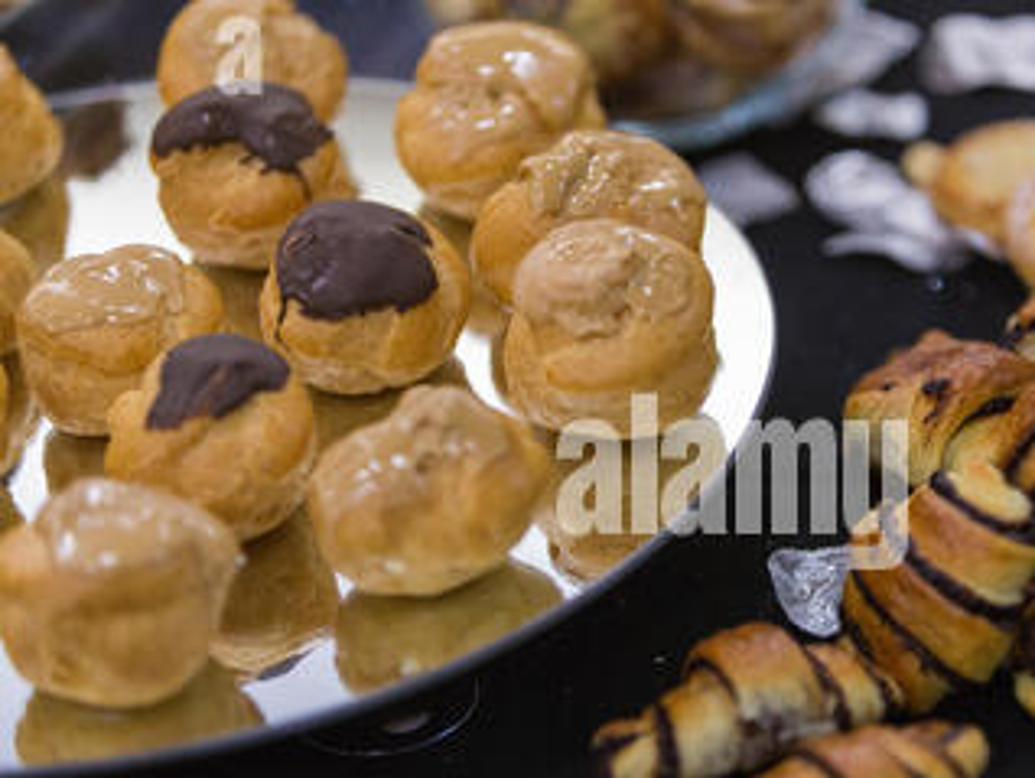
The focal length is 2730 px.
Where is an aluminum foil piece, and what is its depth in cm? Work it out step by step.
Location: (883, 213)
Edges: (812, 170), (961, 265)
Apparent span = √((961 - 812)² + (265 - 170)²) = 177 px
Real span ≈ 5.2 cm
Depth = focal length × real span / apparent span = 2730 × 5.2 / 177 = 80.2 cm
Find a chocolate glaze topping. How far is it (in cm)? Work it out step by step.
Location: (245, 125)
Edges: (157, 125), (330, 131)
Apparent span = √((330 - 157)² + (131 - 125)²) = 173 px
Real span ≈ 4.3 cm
Depth = focal length × real span / apparent span = 2730 × 4.3 / 173 = 67.9 cm
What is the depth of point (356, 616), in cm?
61.2
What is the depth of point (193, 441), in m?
0.607
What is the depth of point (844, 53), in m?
0.870
